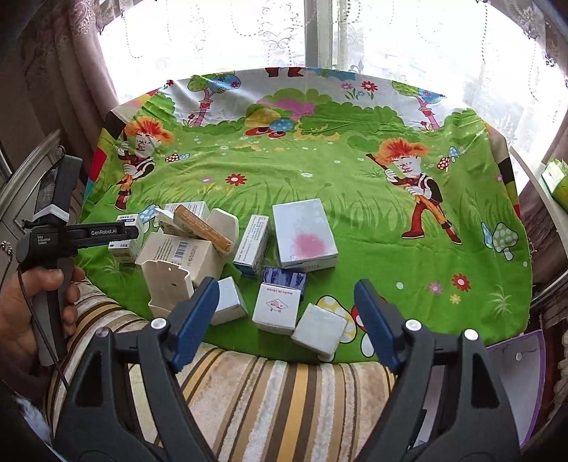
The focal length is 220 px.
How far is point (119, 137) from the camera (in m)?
0.36
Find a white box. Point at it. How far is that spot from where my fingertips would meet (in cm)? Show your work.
Where the fingertips would meet: at (289, 281), depth ≈ 12.9 cm
White box: at (275, 315), depth ≈ 19.1 cm
Ahead = object depth - fingertip depth = 19.1 - 12.9 = 6.2 cm
Right of the fingertips ≈ -1.2 cm
Down from the fingertips ≈ 5.1 cm
Total distance = sqrt(ahead^2 + right^2 + down^2) = sqrt(6.2^2 + (-1.2)^2 + 5.1^2) = 8.1 cm
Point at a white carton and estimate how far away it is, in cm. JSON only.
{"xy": [125, 251], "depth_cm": 24.6}
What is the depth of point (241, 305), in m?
0.20
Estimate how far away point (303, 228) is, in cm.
26.2
